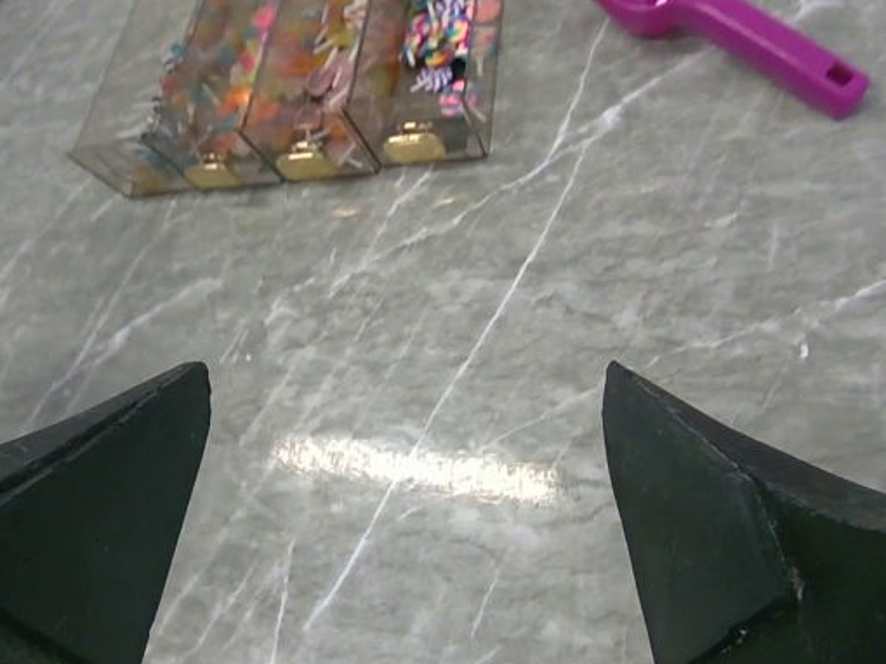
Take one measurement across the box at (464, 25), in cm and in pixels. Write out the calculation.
True size ≈ 7.3 cm
Endpoints: (407, 22), (501, 27)
Apparent size = √((501 − 407)² + (27 − 22)²) = 94 px
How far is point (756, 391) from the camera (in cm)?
33.7
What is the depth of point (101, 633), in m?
0.102
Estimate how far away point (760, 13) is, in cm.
38.7
